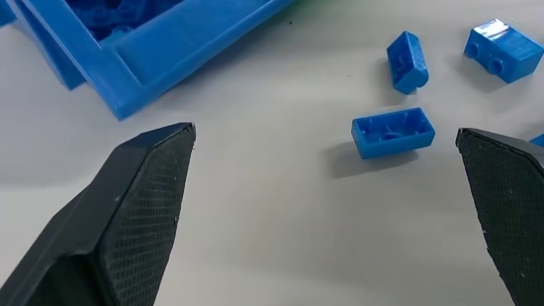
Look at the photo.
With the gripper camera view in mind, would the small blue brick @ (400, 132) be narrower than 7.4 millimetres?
no
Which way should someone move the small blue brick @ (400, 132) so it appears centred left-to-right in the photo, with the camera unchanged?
left
